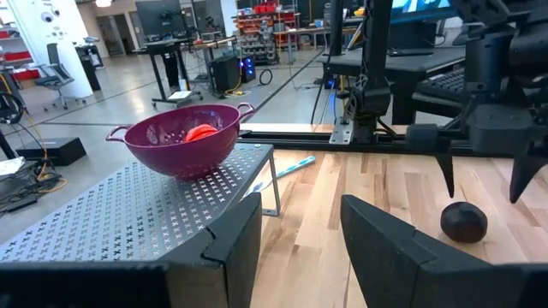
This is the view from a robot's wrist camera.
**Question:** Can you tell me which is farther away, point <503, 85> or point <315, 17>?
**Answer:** Point <315, 17>.

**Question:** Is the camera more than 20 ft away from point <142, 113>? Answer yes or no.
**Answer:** No.

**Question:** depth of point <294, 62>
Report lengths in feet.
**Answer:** Approx. 17.2 ft.

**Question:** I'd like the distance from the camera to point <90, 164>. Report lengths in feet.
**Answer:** Approx. 8.9 ft.

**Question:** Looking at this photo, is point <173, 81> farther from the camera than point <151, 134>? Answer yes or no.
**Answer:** Yes.

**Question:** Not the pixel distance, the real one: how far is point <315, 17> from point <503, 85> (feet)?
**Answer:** Approx. 15.3 ft.

